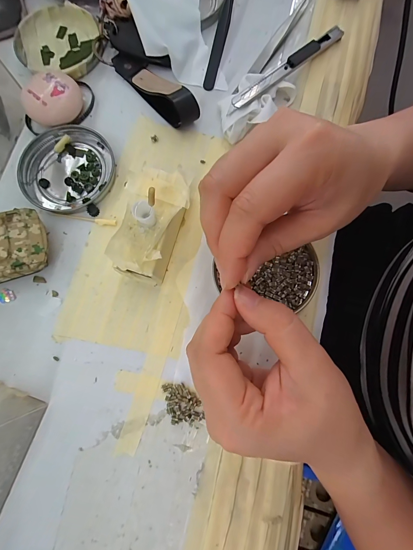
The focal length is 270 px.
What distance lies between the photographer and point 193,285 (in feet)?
0.709

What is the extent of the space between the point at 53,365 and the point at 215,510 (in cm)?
15.5

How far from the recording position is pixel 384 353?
0.267 m

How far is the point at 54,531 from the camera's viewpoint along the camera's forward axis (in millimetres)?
190

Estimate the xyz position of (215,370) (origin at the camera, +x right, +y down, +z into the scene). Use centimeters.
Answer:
(0.5, 4.6, 13.0)

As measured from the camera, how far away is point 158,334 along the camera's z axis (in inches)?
8.40

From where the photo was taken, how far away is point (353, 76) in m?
0.243

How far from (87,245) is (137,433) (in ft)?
0.494

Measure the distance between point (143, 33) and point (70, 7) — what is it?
90 mm

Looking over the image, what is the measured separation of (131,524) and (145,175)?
0.246 meters

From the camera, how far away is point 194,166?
238mm

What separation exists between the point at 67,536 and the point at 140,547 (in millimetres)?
51

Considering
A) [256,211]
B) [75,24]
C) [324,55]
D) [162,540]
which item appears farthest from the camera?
[75,24]

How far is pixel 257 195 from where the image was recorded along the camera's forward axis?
0.387 feet

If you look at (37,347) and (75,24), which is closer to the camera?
(37,347)

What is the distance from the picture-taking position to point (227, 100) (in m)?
0.233

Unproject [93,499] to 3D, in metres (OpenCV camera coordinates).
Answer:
(-0.078, 0.156, 0.193)

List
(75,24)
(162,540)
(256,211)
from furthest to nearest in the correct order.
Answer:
(75,24)
(162,540)
(256,211)

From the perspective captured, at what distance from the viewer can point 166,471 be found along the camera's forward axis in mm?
194

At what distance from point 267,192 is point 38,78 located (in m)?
0.243

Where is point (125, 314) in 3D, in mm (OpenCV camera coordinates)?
(-63, 31, 217)

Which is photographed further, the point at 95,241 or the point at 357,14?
the point at 357,14

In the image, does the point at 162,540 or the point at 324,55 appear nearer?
the point at 162,540
